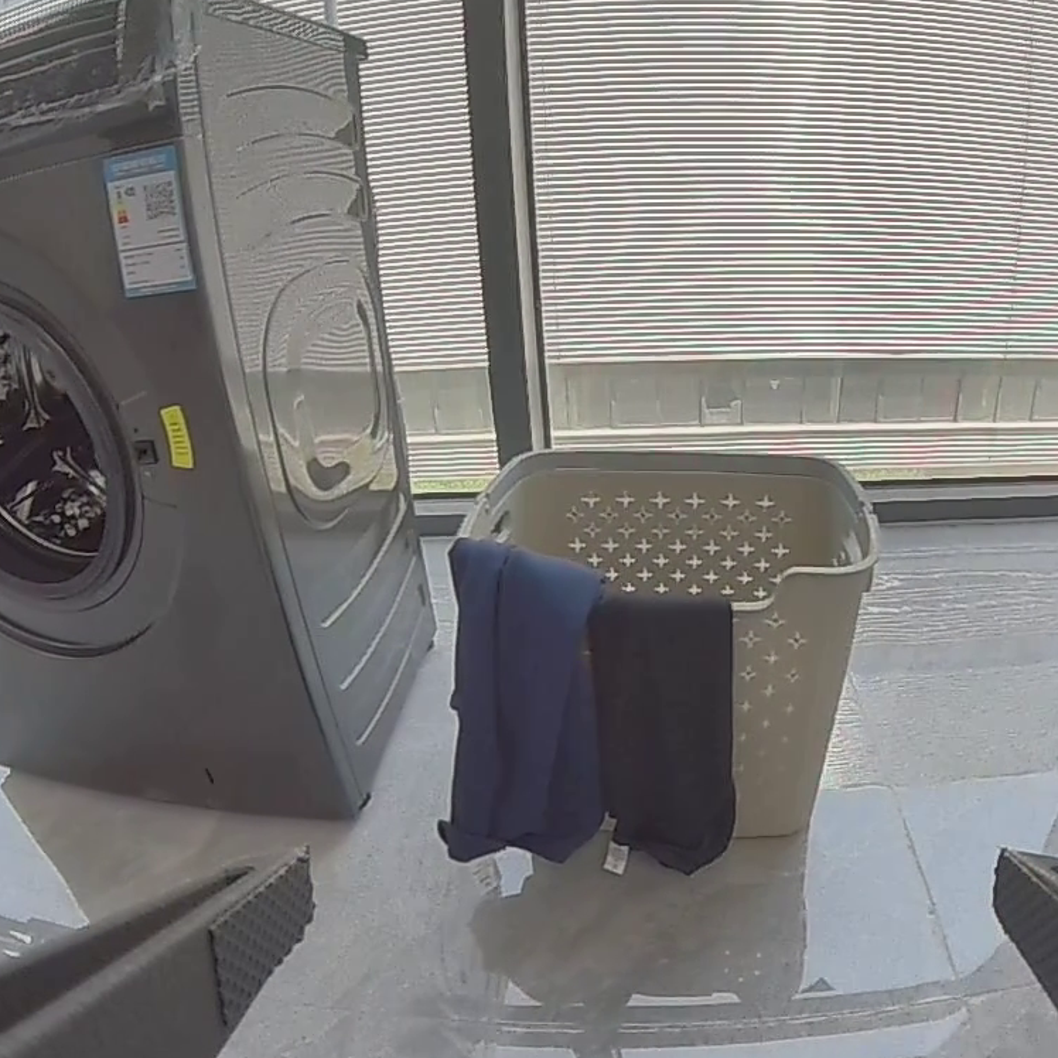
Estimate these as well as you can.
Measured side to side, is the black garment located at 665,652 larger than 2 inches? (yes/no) yes
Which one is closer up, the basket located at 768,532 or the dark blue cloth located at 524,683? the dark blue cloth
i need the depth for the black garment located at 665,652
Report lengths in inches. 23.8 inches
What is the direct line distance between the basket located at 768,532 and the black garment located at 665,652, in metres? 0.281 metres
